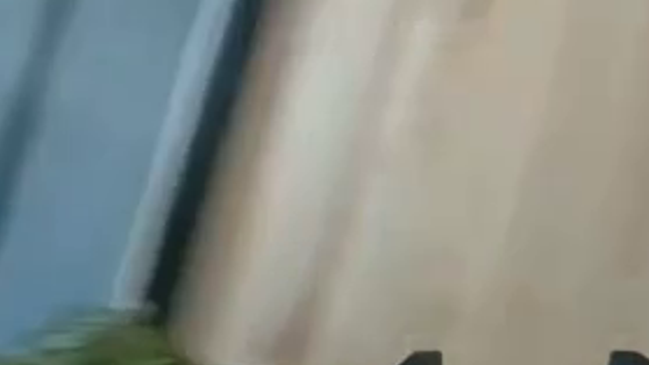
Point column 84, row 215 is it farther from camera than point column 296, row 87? Yes
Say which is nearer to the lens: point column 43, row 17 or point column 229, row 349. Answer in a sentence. Of point column 229, row 349 and point column 43, row 17, the one nearer the lens is point column 229, row 349.
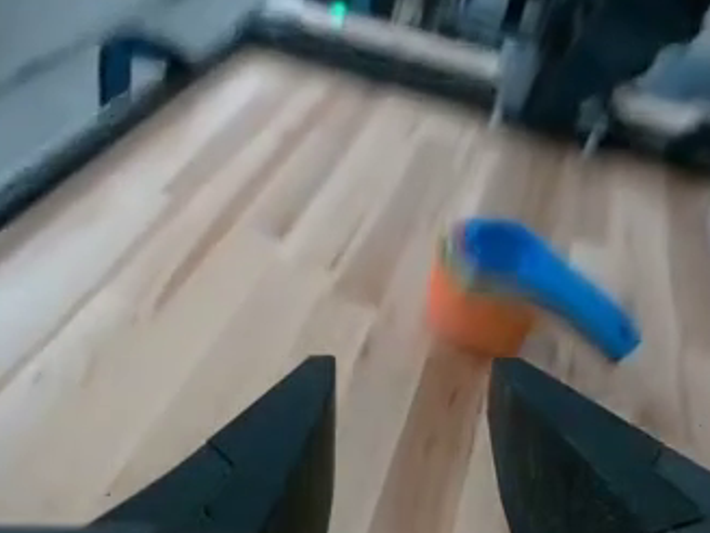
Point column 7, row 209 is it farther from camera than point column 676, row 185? No
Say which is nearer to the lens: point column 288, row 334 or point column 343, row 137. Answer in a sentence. Of point column 343, row 137 and point column 288, row 334, the one nearer the lens is point column 288, row 334.
